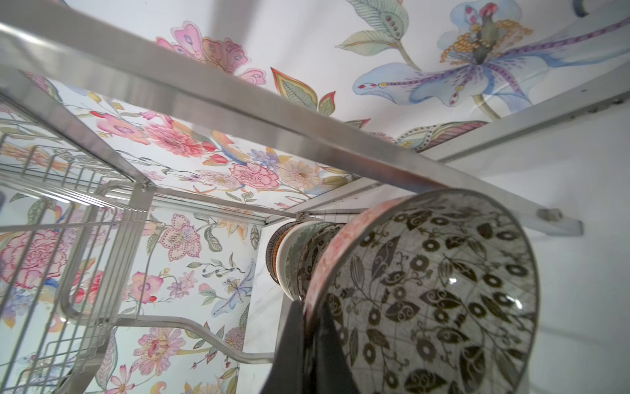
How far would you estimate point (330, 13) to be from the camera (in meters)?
0.191

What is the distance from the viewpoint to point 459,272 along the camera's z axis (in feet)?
0.432

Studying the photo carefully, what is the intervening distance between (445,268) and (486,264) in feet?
0.067

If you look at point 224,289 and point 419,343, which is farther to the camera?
point 224,289

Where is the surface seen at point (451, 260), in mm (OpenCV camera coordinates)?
(88, 42, 133)

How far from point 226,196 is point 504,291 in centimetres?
75.5

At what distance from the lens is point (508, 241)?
117mm

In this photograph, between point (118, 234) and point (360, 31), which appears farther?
point (118, 234)

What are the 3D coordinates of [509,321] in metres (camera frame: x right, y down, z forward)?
(0.108, 0.068, 0.117)

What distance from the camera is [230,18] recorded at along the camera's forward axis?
0.205 metres

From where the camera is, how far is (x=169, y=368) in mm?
767

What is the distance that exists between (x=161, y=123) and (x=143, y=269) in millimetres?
647

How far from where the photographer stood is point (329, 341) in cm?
6.9

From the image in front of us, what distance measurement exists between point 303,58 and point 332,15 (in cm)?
5.3

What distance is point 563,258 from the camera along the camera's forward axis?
0.560 feet

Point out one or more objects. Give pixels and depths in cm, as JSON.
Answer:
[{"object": "eighth bowl", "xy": [439, 293], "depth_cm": 13.4}]

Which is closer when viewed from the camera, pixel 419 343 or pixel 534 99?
pixel 419 343

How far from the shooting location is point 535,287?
11.5cm
